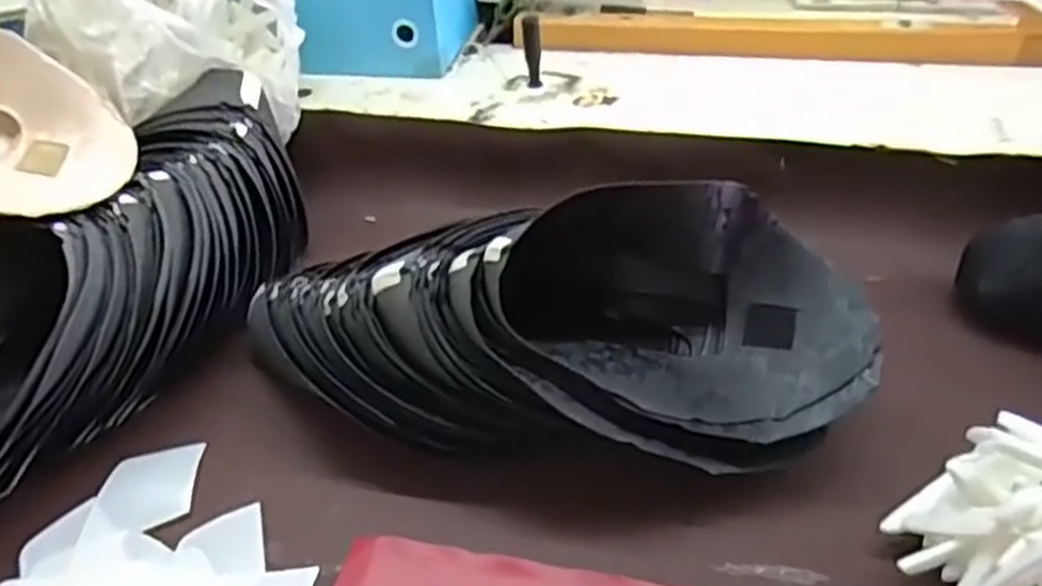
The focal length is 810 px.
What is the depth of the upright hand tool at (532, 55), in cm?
77.9
